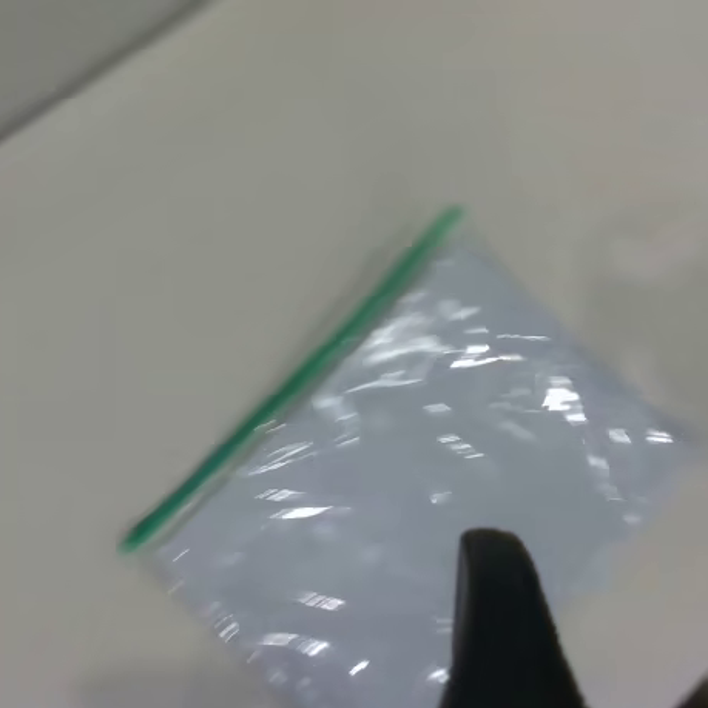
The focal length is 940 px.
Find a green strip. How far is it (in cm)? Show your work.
Location: (403, 270)
Edge pixels: (130, 551), (462, 214)
Size in pixels = √((462 − 130)² + (551 − 214)²) = 473 px
Real size ≈ 33.3 cm
Depth = focal length × real size ÷ size in pixels = 940 × 33.3 ÷ 473 = 66.2 cm
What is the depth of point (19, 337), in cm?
63.0
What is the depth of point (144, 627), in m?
0.591
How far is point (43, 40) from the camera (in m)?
0.614
